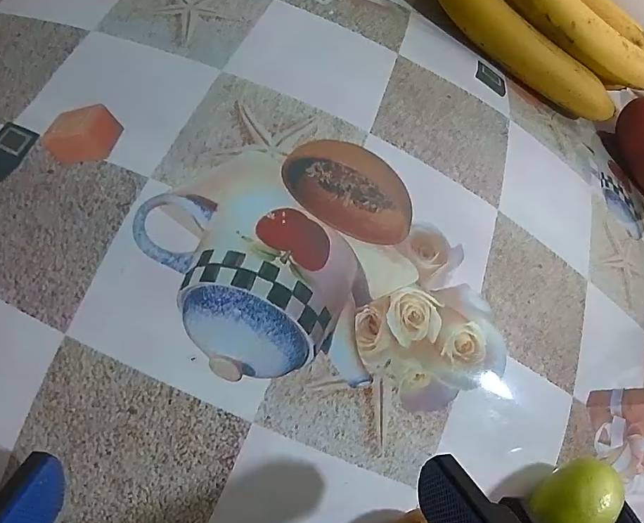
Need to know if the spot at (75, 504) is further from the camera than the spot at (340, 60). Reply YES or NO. NO
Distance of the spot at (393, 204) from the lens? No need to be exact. approximately 170 millimeters
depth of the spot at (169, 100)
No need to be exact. approximately 158 millimeters
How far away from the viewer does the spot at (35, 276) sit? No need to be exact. approximately 121 millimeters
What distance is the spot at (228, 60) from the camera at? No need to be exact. approximately 172 millimeters
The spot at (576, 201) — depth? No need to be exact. approximately 213 millimeters
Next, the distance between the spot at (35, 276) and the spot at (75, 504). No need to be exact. approximately 77 millimeters
